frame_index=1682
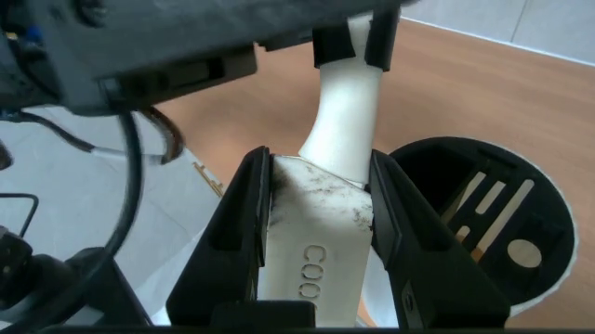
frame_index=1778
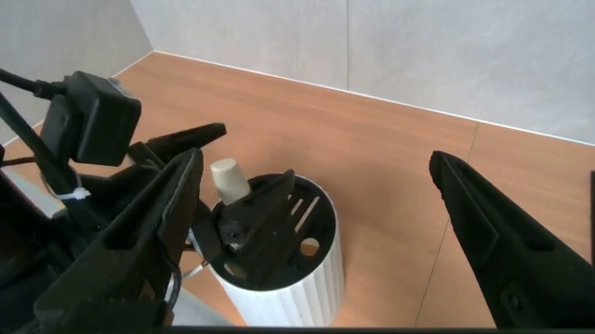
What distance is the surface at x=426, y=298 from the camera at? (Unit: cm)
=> 46.4
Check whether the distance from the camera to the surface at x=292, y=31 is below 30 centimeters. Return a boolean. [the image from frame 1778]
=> false
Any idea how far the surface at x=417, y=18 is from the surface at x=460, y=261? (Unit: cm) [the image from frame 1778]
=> 46.0
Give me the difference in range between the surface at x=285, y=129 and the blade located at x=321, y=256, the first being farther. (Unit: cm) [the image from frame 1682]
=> 52.2
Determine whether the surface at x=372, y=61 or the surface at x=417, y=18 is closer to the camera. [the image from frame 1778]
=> surface at x=417, y=18
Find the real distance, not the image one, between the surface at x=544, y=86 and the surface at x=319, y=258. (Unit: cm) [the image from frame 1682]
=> 65.5
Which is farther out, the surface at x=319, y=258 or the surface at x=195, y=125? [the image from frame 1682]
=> surface at x=195, y=125
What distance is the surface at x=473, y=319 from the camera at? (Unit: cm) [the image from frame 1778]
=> 43.4
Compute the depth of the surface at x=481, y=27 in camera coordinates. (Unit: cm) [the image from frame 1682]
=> 64.8
